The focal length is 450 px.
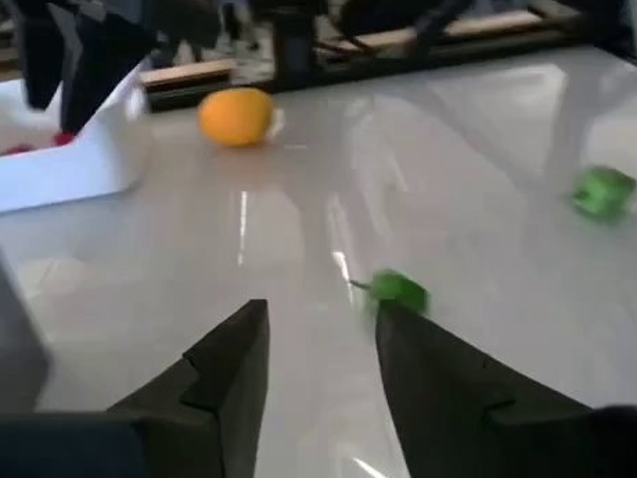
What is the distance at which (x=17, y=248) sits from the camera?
0.356m

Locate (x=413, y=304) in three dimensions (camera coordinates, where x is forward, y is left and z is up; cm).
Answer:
(25.3, -5.2, -3.6)

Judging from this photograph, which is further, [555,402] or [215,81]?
[215,81]

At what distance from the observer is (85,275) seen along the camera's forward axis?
1.060ft

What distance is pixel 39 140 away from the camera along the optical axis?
0.480 m

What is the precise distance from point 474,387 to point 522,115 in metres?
0.435

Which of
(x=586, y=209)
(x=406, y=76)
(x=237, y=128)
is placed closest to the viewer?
(x=586, y=209)

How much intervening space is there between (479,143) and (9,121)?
48.7 centimetres

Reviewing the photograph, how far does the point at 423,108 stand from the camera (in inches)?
18.70

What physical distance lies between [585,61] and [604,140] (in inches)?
7.44

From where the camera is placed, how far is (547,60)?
54.0 centimetres

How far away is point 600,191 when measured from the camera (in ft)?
1.016

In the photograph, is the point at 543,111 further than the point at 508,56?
No

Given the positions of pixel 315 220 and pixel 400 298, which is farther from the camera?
pixel 315 220

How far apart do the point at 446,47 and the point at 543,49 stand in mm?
115

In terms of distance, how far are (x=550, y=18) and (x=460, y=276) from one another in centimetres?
49.0

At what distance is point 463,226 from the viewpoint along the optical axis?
32.4 cm

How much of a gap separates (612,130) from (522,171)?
104 millimetres

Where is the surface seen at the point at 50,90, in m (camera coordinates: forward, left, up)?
(0.281, 0.175, 0.097)

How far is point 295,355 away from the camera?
0.252 m

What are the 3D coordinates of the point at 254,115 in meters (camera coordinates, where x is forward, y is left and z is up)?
(0.426, 0.062, 0.117)

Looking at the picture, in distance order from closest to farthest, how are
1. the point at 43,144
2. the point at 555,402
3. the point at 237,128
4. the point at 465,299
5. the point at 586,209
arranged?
the point at 555,402, the point at 465,299, the point at 586,209, the point at 237,128, the point at 43,144

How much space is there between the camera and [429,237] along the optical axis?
0.319 m
